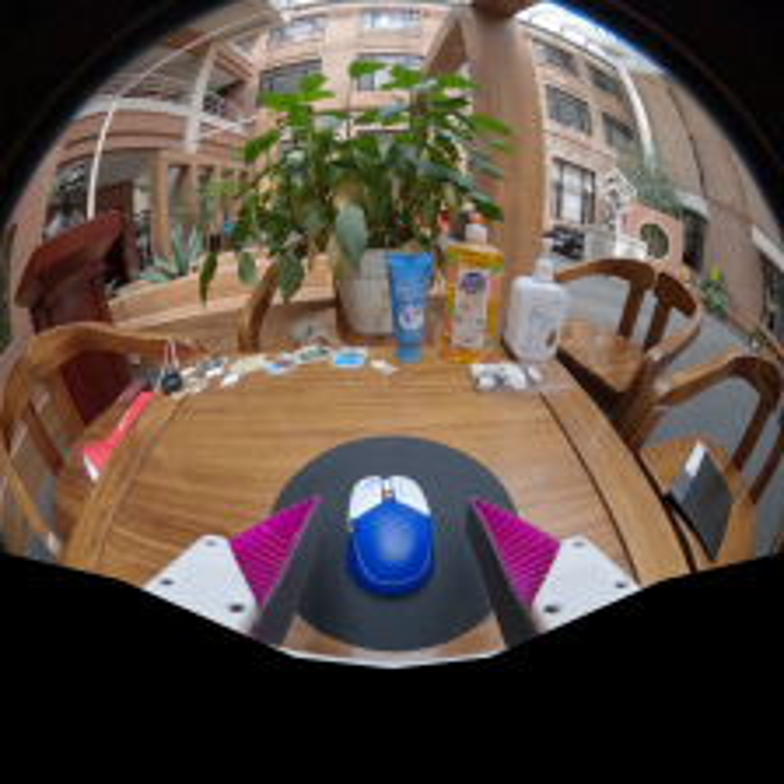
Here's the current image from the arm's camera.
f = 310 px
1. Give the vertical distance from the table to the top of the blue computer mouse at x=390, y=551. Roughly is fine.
5 cm
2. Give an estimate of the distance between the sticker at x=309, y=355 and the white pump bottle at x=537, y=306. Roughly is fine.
36 cm
